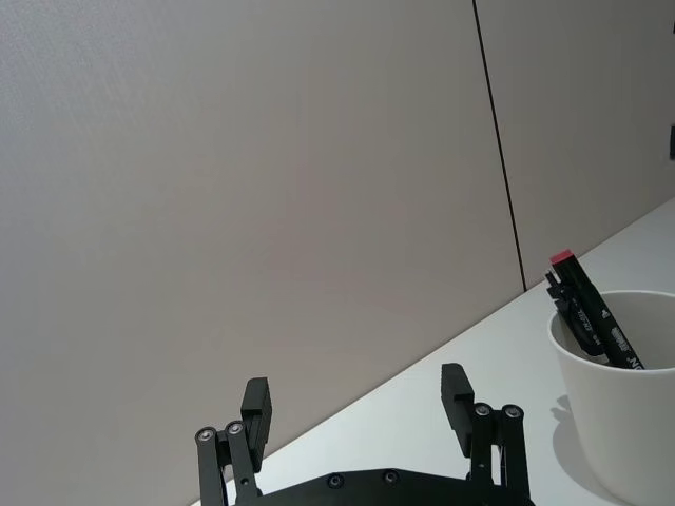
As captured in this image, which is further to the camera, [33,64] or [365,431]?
[365,431]

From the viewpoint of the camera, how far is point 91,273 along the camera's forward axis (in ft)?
1.006

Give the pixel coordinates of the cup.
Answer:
(623, 422)

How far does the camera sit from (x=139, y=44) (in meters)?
0.301

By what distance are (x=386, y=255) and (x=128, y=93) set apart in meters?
0.267

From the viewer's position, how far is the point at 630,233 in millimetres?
598

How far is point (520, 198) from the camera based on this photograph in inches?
19.86

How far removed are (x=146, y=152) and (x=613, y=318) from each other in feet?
1.125

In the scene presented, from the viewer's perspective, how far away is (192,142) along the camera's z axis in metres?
0.327

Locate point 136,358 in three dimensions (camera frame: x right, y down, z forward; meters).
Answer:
(-0.161, 0.089, 0.328)

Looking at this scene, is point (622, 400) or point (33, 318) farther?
point (33, 318)

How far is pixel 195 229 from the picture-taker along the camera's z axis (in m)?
0.337

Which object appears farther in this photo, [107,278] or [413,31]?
[413,31]

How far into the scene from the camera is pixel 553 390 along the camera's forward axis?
1.189 ft

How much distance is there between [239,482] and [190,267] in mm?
227

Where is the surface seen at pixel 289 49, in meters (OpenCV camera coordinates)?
(-0.042, -0.169, 0.352)

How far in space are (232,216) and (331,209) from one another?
0.093 metres

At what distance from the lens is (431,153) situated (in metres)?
0.434
